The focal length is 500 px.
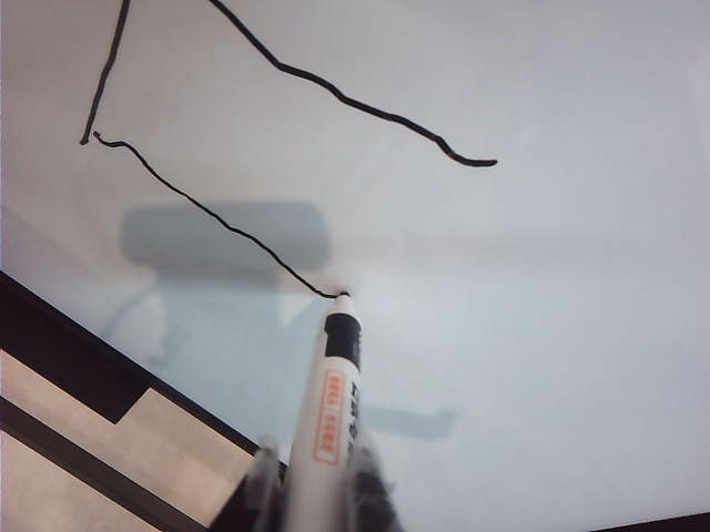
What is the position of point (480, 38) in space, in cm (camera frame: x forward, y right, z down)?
(11.8, 2.8, -5.3)

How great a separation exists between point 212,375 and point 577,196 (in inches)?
8.84

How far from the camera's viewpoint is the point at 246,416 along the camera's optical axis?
0.30 metres

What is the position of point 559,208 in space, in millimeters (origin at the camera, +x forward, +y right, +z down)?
(138, 54, -15)

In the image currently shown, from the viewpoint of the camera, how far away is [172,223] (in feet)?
0.69

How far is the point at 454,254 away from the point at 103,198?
15.5cm

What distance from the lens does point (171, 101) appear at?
0.17 meters

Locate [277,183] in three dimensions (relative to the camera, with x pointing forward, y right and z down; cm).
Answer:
(17.3, -2.9, -2.8)

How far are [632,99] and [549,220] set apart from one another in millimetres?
38

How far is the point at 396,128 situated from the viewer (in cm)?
14.2

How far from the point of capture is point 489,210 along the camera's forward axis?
14.7 centimetres

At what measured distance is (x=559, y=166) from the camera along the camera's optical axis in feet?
0.43

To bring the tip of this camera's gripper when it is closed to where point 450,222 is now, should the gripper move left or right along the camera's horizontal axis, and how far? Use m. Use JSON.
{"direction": "right", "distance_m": 0.036}

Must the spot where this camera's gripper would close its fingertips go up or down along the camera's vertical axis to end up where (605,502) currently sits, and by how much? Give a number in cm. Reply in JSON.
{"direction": "down", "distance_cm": 6.4}

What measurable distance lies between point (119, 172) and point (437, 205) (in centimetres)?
13.2

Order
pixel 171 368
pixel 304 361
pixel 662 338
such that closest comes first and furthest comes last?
pixel 662 338, pixel 304 361, pixel 171 368

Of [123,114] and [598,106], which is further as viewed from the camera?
[123,114]

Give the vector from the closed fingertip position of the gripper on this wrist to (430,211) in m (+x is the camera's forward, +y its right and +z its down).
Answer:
(0.059, 0.030, -0.054)

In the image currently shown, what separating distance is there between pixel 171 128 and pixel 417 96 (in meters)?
0.09

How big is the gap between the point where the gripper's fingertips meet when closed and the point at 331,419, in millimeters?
16

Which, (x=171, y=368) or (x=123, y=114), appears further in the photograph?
(x=171, y=368)

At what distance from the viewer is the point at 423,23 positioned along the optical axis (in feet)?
0.40

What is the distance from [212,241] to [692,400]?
181 millimetres

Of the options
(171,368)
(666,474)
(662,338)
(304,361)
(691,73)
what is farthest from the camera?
(171,368)

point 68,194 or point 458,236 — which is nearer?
point 458,236

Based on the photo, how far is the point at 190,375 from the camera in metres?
0.30

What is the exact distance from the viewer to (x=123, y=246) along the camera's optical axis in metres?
0.24
